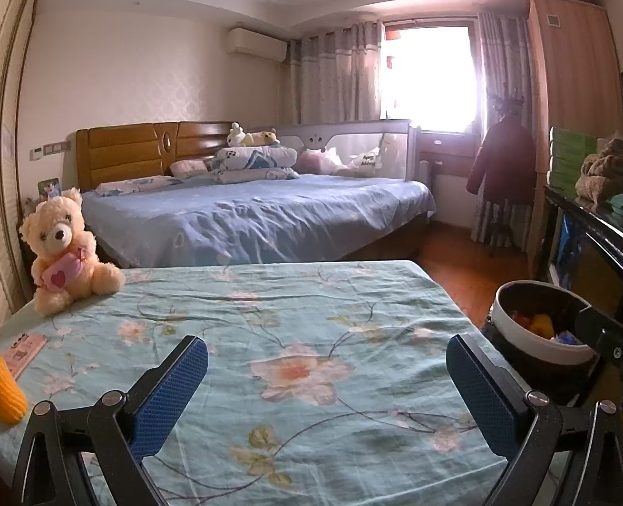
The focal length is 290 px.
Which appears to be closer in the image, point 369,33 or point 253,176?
point 253,176

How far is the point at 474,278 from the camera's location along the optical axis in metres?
1.67

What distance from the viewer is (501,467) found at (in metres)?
0.16

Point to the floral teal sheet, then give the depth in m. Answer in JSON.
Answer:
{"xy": [291, 369], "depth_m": 0.310}

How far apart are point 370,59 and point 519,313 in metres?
3.04

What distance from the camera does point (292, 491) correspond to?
0.545ft

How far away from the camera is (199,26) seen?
226.0cm

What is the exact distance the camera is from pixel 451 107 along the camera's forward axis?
7.757 feet

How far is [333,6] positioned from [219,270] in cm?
325.6

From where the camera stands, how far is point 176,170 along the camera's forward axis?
7.846 feet

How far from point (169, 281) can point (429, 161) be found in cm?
271.1

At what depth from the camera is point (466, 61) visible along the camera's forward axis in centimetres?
209.6

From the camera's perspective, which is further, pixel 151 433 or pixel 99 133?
pixel 99 133

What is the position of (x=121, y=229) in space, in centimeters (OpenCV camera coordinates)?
(-72.2, -8.8, 94.7)

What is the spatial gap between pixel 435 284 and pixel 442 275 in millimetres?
1365

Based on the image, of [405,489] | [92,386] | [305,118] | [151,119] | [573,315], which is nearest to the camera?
[405,489]

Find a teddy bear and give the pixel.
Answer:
(65, 250)

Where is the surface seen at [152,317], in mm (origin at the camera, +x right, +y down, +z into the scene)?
(-245, 99, 398)

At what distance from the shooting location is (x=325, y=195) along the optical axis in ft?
3.65
